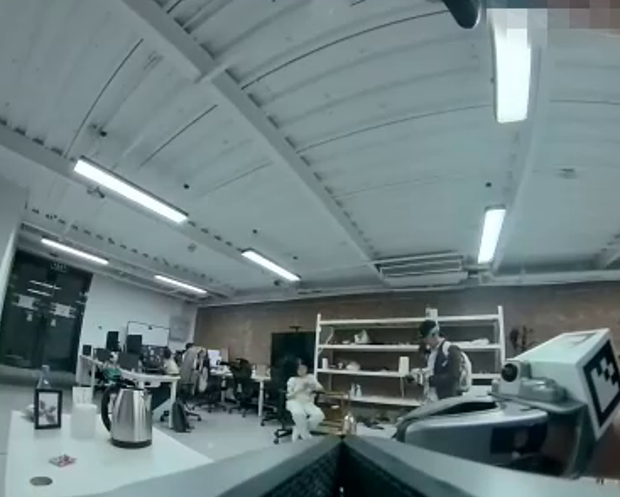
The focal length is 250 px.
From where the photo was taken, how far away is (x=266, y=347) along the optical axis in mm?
4898

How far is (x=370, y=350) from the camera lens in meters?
4.168

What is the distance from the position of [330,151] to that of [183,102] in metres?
1.272

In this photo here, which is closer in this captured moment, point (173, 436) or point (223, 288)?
point (173, 436)

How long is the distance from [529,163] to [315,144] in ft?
5.736

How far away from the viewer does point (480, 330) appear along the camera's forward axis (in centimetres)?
339.3

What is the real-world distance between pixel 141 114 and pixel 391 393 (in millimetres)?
4780

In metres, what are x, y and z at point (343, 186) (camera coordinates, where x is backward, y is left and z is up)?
(-2.707, -0.345, 0.654)

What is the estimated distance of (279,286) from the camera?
5.209 m

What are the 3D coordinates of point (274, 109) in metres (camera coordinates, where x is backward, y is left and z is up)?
(-1.960, 0.283, 1.087)

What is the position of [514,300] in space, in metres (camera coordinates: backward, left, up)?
(-3.334, -3.321, -0.687)

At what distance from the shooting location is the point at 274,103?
1.919m

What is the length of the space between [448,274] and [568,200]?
2.019 m

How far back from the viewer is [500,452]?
0.107 metres

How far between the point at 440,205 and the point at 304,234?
1.845m

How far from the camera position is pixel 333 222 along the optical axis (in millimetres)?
2922

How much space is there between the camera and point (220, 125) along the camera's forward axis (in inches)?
83.51

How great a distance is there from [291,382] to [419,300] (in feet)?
8.489

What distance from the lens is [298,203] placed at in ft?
10.106

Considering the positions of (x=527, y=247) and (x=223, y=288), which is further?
(x=223, y=288)

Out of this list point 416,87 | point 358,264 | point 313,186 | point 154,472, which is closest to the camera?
point 154,472

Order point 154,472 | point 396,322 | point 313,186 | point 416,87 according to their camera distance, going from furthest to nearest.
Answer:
point 396,322
point 313,186
point 416,87
point 154,472
